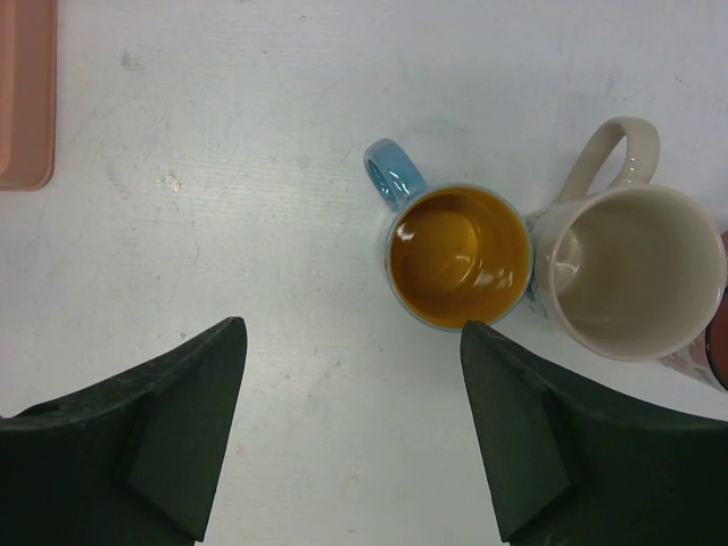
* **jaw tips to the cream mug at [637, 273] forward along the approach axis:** 0.102 metres
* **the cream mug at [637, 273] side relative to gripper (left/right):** right
